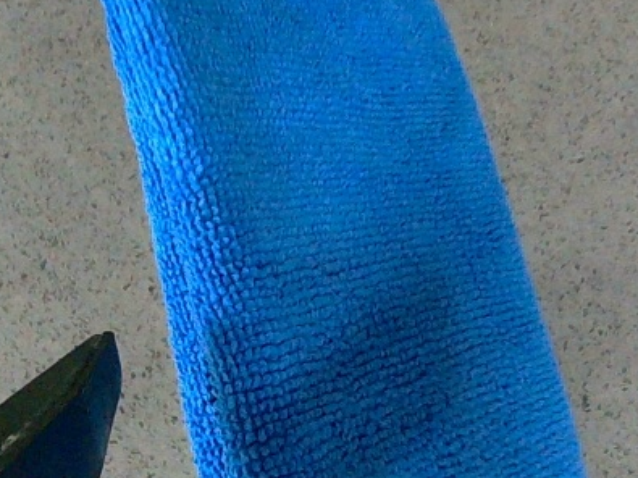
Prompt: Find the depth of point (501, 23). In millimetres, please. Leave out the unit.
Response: 326

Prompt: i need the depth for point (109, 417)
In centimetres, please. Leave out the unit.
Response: 9.9

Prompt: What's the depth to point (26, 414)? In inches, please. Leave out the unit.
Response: 3.1

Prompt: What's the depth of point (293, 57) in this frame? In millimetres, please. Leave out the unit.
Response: 151

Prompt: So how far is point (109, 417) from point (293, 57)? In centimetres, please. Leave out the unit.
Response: 9.1

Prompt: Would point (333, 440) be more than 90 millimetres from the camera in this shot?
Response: Yes.

